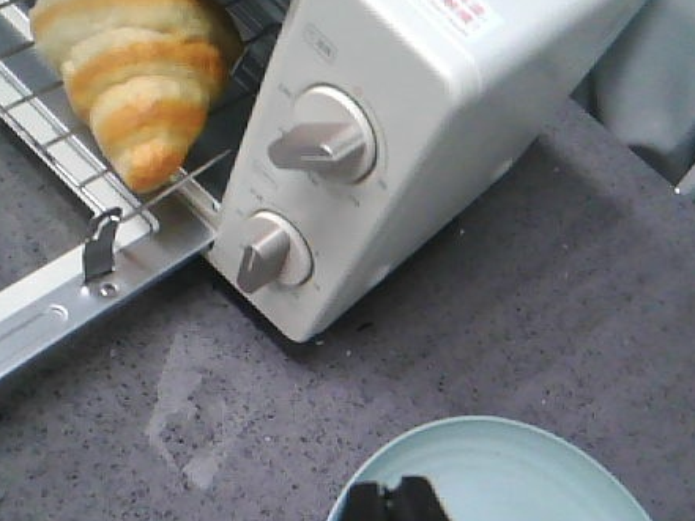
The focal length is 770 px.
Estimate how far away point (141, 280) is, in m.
0.344
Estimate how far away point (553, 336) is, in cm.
47.9
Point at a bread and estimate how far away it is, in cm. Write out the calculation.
Position in the image: (142, 48)
Opposite edges: (70, 101), (214, 4)
Apparent size = sqrt((214 - 70)**2 + (101 - 4)**2) = 174 px
True size ~ 7.2 cm
Depth = focal length * true size / apparent size = 770 * 7.2 / 174 = 31.9 cm
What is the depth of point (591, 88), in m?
0.635
